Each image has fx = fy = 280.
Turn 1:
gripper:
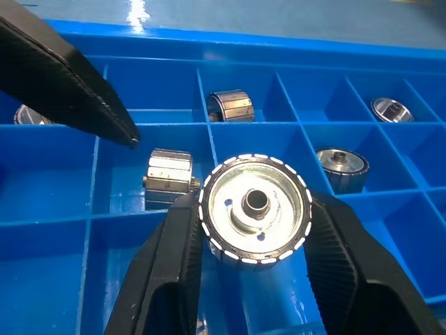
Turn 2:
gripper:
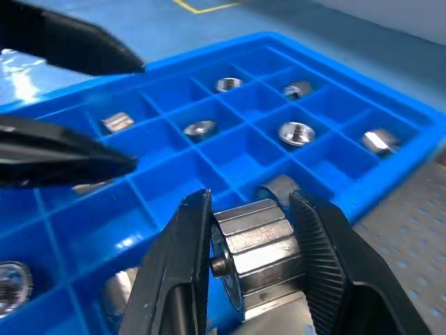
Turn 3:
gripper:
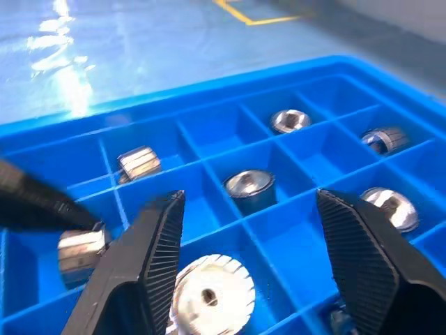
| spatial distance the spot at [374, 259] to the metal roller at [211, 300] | 90 mm |
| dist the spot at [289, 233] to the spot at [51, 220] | 139 mm |
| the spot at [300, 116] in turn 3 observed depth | 224 mm |
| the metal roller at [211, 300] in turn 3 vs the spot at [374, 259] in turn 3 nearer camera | the spot at [374, 259] in turn 3 |
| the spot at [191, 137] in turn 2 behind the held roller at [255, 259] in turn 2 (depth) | 171 mm |
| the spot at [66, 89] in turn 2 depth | 232 mm |
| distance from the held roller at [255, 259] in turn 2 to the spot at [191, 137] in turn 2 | 183 mm |
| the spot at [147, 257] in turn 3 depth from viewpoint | 65 mm |
